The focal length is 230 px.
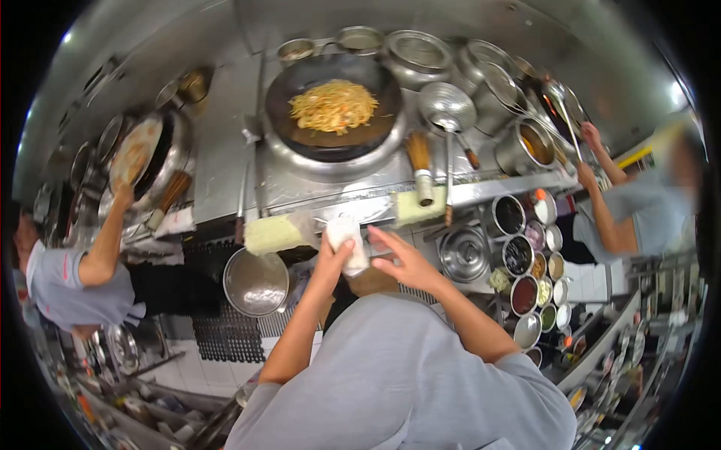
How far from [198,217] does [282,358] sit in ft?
2.104

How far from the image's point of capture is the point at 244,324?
1.410 metres

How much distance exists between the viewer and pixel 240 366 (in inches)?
52.57

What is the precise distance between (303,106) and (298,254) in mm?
628

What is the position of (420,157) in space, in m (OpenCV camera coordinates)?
(0.202, -0.243, 0.782)

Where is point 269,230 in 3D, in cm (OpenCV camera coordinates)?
(-30.2, 1.8, 69.7)

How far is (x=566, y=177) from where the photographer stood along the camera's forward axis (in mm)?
835

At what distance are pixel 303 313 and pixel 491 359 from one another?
0.371m

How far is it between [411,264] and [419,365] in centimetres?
19.0

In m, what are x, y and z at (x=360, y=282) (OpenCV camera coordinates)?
(-0.020, 0.368, 1.454)

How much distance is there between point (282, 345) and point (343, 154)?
0.555 metres

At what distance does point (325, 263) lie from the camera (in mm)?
414

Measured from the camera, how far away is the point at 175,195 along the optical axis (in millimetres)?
724

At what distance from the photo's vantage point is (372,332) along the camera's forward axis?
34.3 cm

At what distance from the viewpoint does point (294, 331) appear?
1.279 ft

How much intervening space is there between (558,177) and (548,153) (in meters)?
0.237

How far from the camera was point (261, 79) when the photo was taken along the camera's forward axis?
33.75 inches

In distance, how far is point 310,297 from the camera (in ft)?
1.338
